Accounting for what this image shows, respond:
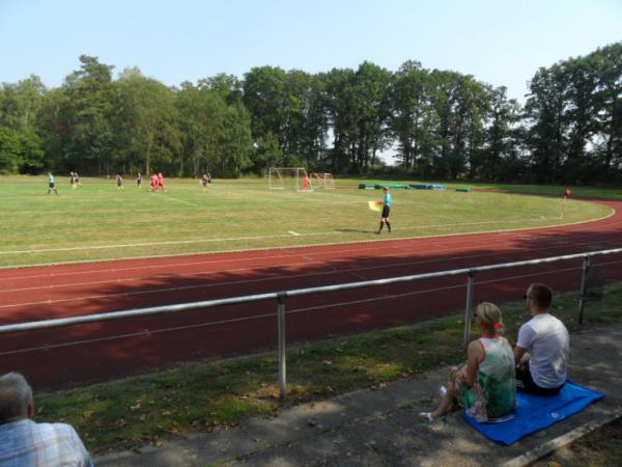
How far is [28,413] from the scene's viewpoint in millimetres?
2469

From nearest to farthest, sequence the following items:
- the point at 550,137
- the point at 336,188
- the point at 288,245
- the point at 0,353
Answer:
the point at 0,353 < the point at 288,245 < the point at 336,188 < the point at 550,137

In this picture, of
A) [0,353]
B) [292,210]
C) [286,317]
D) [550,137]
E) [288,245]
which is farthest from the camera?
[550,137]

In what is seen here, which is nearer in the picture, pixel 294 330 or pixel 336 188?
pixel 294 330

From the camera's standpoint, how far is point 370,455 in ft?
11.8

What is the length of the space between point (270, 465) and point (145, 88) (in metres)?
81.0

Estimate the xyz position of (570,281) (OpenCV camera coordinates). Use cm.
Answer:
(650, 121, 1095)

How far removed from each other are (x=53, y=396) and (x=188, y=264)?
7.46m

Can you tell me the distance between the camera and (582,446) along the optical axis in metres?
3.77

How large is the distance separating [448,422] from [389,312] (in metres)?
4.45

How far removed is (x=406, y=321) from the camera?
8078 mm

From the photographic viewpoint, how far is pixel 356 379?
5188mm

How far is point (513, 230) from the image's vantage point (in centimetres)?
1983

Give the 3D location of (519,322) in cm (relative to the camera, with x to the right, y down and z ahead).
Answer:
(355, 151, 743)

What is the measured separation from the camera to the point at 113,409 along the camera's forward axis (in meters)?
4.57

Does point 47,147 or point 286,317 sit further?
point 47,147

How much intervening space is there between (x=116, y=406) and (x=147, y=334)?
266cm

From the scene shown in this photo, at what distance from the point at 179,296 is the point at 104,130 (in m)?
76.3

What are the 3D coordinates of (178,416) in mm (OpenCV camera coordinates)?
(-1310, 1813, 4336)

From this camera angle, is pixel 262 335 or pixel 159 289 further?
pixel 159 289

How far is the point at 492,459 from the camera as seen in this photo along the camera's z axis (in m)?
3.56

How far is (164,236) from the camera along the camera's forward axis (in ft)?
55.9

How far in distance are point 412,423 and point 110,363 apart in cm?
437
